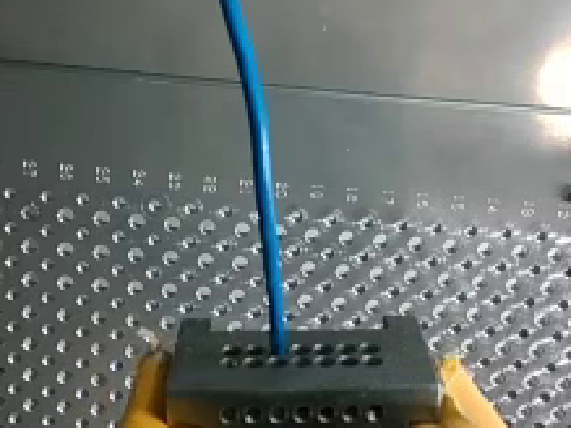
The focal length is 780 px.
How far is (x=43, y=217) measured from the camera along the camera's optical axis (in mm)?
445

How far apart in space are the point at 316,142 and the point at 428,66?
2.81 inches

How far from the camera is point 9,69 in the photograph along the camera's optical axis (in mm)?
426

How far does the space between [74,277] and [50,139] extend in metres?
0.080

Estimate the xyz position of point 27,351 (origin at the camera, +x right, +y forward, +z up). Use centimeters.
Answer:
(-15.4, 46.4, -8.2)

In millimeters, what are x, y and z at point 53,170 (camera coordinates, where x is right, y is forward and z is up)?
(-129, 439, 24)

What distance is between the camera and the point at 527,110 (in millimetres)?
433

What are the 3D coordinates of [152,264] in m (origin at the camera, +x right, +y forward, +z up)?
(-0.077, 0.452, -0.029)

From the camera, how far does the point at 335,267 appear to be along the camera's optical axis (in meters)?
0.452

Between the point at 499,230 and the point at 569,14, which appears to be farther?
the point at 499,230

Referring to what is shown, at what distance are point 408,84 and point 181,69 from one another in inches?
4.79

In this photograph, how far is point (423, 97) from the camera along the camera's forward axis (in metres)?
0.430

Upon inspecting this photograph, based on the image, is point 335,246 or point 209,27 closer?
point 209,27

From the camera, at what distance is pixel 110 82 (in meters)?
0.427

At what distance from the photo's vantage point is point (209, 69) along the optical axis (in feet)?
1.398

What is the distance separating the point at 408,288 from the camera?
455 millimetres

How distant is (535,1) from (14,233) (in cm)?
31.0

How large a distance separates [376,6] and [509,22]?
0.230ft

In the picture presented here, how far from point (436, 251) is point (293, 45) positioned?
0.460ft

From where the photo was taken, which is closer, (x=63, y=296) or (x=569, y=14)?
(x=569, y=14)

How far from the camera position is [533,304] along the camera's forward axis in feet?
1.504
